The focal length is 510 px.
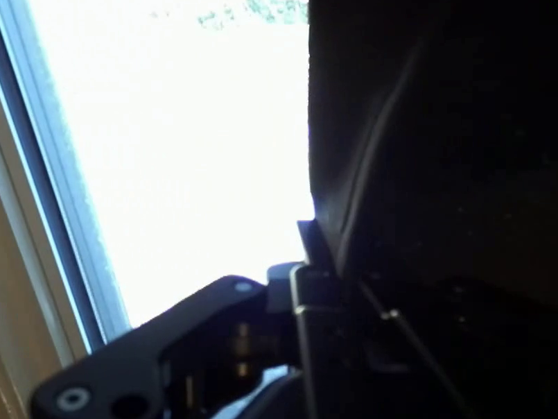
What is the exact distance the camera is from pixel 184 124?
436 mm

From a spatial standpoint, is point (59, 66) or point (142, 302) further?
point (142, 302)

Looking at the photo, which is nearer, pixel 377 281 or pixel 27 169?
pixel 377 281

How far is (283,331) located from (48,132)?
35.2 cm

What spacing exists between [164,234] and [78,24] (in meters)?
0.197

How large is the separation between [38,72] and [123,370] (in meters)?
0.374

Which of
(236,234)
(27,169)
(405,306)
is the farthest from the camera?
(236,234)

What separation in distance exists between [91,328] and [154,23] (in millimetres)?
274

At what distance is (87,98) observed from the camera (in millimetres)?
420

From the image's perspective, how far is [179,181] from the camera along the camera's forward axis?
1.485 ft

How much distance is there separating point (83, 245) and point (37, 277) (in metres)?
0.047

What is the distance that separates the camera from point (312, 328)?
99 mm

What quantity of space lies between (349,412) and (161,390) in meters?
0.035

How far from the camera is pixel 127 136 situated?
0.436 m

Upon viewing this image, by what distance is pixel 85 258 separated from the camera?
1.431 feet

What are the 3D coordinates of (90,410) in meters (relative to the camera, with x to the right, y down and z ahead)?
(-0.031, 0.033, 0.081)

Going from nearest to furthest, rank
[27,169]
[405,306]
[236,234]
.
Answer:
[405,306], [27,169], [236,234]

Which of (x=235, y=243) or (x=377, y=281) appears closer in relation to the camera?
(x=377, y=281)

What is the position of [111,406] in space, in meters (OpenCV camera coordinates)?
(-0.028, 0.033, 0.083)

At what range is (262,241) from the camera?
1.534 feet

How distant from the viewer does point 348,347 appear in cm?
9.5

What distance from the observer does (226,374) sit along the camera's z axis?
0.124 meters

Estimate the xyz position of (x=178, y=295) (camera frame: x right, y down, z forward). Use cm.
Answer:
(-9.8, 8.4, 48.9)
